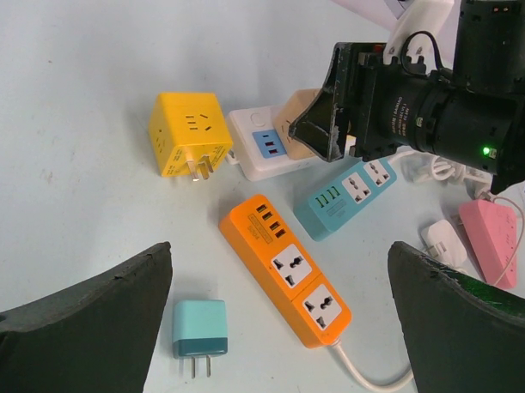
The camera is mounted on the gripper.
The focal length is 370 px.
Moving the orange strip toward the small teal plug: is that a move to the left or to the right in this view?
left
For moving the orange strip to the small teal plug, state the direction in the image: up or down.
down
